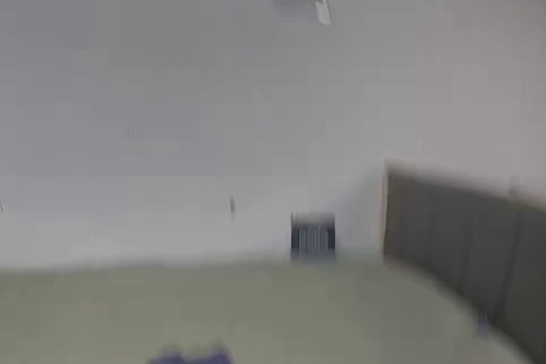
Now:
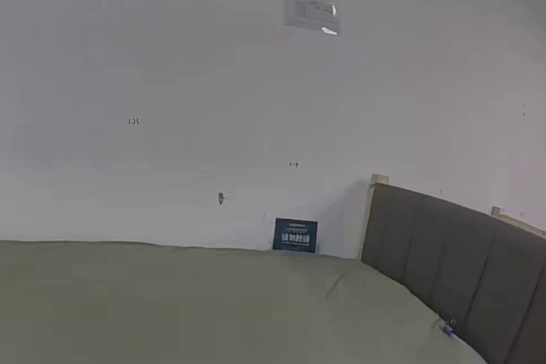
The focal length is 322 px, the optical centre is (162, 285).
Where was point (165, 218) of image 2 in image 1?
[179, 231]
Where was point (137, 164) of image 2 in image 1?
[144, 179]
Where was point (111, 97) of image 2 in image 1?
[109, 114]
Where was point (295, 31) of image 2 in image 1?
[287, 23]
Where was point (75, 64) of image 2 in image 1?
[69, 85]
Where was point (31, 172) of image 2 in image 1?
[38, 198]
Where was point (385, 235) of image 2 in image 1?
[406, 225]
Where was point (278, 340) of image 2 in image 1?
[302, 355]
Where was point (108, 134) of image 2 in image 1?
[110, 152]
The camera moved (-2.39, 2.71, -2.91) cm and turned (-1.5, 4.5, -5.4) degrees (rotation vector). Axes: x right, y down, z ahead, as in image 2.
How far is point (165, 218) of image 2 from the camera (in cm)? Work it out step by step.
Same point in image 1: (179, 231)
Lens distortion: small
With the camera's turn undone = (179, 231) rotated by (1.5, -4.5, 5.4) degrees = (159, 223)
Parallax in x = 159 − 165 = -6 px, too small to triangulate
Depth by eye ≈ 122.9 cm
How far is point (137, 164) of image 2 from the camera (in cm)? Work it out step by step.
Same point in image 1: (144, 179)
Lens distortion: too large to triangulate
Depth by eye ≈ 116.1 cm
